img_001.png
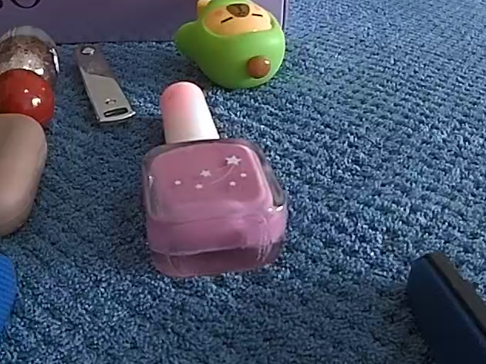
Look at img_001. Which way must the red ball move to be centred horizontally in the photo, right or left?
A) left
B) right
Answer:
B
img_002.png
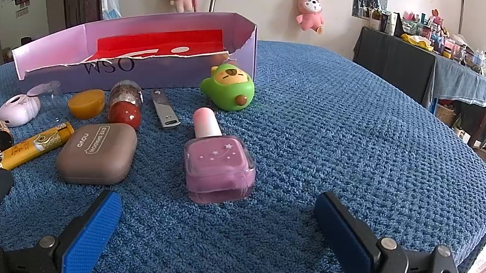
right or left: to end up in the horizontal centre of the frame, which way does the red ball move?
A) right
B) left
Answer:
A
